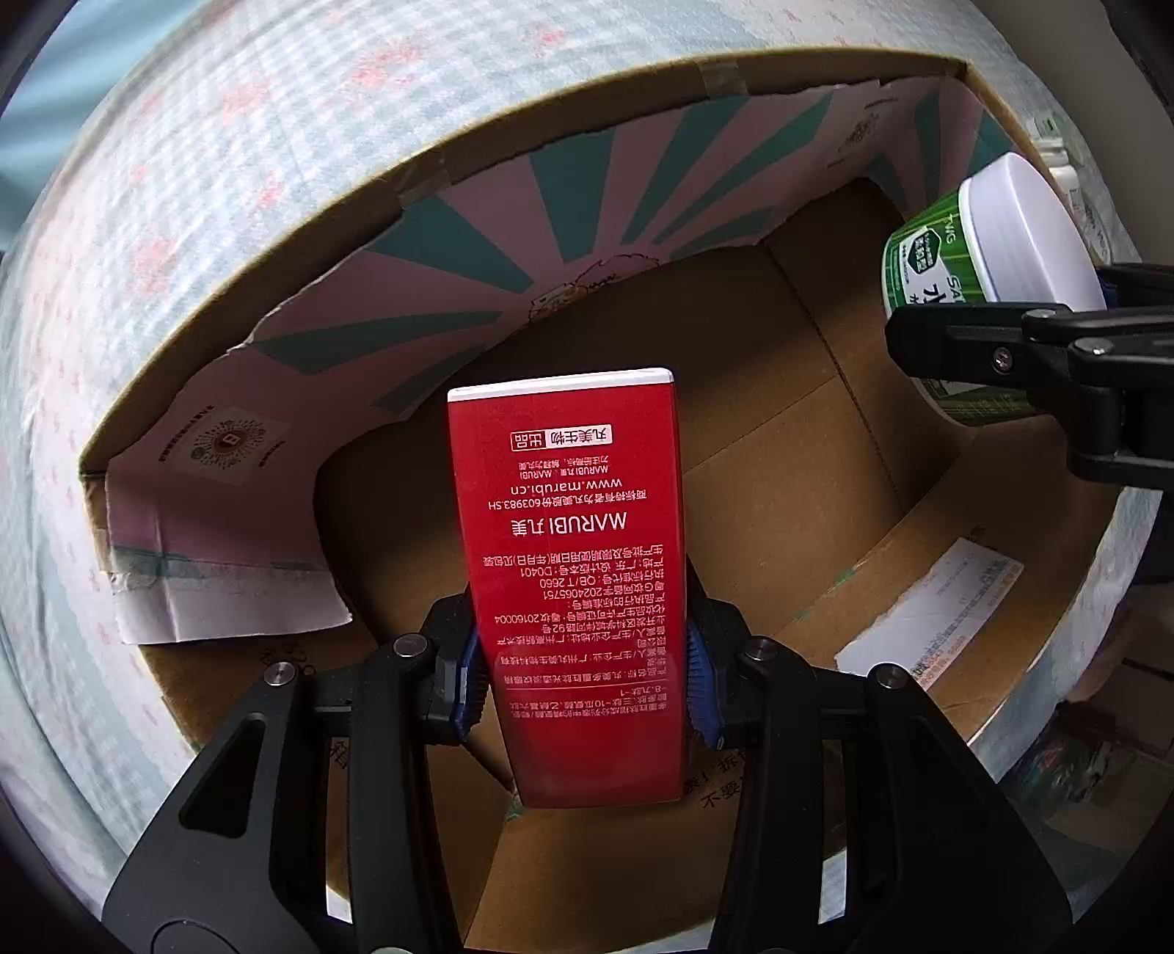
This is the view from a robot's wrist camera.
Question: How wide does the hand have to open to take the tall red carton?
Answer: A grasp on the tall red carton requires a jaw opening of about 0.040 m.

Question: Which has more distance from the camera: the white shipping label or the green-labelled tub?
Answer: Of the two, the green-labelled tub and the white shipping label, the farther is the white shipping label.

